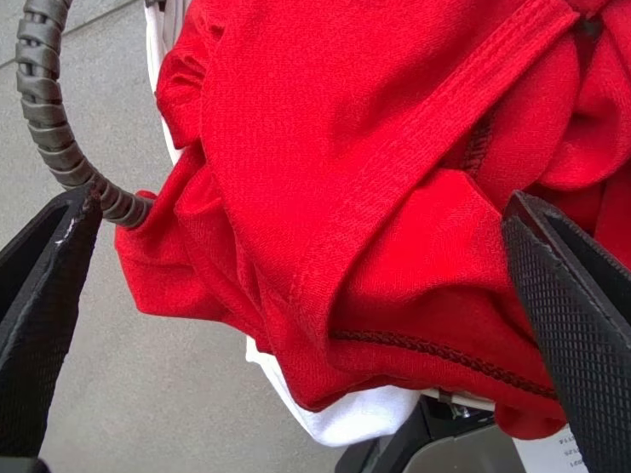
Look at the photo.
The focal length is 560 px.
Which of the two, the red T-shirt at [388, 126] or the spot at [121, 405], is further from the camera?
spot at [121, 405]
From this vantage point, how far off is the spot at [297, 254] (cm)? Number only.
15.4
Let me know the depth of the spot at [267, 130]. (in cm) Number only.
15.3
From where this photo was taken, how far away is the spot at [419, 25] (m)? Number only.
0.148
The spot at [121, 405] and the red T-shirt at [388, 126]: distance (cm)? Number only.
58.6
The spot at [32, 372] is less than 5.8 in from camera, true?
Yes
